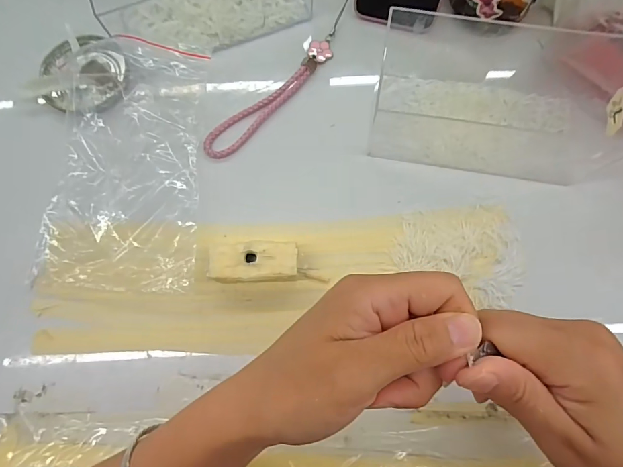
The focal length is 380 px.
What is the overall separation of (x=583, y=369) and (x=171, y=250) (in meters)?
0.269

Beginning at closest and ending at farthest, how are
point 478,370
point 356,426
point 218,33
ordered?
1. point 478,370
2. point 356,426
3. point 218,33

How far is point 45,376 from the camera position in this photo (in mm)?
289

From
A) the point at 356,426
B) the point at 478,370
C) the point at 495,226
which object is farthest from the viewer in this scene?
the point at 495,226

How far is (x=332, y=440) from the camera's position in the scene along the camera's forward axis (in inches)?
10.83

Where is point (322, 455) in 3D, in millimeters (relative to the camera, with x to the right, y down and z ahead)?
(8, 156, 270)

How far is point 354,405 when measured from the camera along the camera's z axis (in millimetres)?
163

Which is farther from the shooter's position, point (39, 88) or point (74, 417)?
point (39, 88)

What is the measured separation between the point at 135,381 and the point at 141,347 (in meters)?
0.025

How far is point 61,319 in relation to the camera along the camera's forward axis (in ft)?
0.980

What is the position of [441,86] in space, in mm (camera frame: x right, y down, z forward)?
(115, -130, 340)

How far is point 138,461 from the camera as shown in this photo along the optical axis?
0.677 feet

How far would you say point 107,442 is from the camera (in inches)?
10.88

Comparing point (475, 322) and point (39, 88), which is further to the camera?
point (39, 88)

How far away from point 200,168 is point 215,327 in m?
0.131

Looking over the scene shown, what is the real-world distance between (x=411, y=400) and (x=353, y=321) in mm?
52

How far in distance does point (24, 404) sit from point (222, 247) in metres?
0.187

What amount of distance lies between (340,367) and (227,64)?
0.318 meters

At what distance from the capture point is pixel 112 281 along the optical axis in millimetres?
302

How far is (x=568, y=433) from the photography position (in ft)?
0.559

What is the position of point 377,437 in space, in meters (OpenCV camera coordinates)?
(0.047, 0.147, 0.276)

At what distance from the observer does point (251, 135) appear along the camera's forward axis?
0.338 metres

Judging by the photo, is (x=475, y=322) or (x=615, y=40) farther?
(x=615, y=40)
